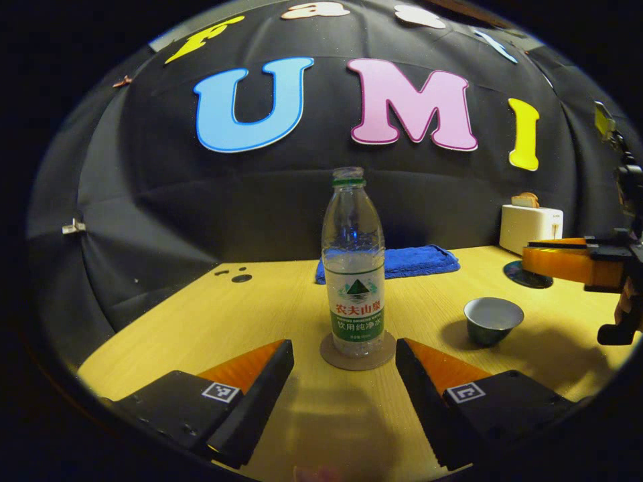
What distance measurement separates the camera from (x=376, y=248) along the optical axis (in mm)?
176

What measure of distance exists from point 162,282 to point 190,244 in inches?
9.43

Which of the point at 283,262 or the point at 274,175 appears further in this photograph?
the point at 283,262

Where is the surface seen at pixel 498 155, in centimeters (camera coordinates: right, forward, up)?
(49.8, 40.8, 28.6)

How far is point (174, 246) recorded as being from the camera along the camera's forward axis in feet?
1.821

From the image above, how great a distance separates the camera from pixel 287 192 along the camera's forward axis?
482 mm

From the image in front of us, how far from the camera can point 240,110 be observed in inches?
15.55

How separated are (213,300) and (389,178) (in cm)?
49.3

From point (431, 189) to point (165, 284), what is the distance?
89.4cm

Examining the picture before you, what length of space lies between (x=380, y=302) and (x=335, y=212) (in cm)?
10.6

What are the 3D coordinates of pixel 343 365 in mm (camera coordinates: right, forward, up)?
(21, 199, -157)

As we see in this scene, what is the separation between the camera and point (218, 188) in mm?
485

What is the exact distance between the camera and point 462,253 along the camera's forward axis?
1.668 ft

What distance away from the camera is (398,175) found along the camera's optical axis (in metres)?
0.458

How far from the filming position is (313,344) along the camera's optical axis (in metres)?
0.249

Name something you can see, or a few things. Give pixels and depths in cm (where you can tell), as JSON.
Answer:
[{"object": "clear water bottle", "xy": [352, 268]}, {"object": "small grey teacup", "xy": [492, 318]}, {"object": "round coaster", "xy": [358, 363], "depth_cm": 19.8}, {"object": "folded blue towel", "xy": [409, 260], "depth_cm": 46.9}, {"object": "white toaster", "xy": [530, 228]}, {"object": "dark disc", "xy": [528, 275]}]

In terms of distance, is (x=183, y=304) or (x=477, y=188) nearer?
(x=183, y=304)
